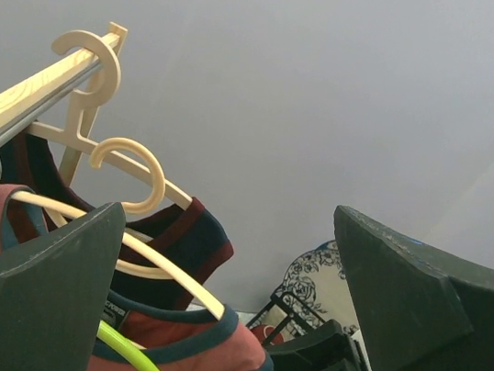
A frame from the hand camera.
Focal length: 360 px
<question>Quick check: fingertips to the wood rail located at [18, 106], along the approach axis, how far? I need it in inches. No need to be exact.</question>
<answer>about 4 in</answer>
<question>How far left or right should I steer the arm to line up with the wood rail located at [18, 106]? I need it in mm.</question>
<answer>left: 150 mm</answer>
